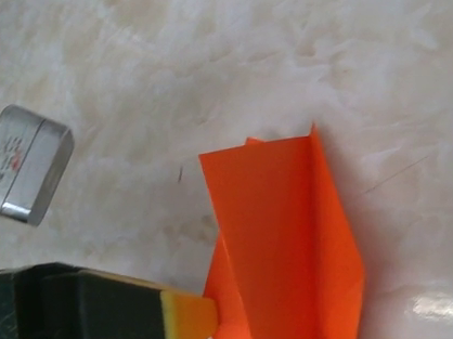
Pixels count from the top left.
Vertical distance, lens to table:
187 millimetres.
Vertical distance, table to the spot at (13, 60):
0 millimetres.
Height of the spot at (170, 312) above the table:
65 millimetres.
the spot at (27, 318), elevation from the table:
110 millimetres.
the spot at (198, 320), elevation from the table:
48 millimetres.
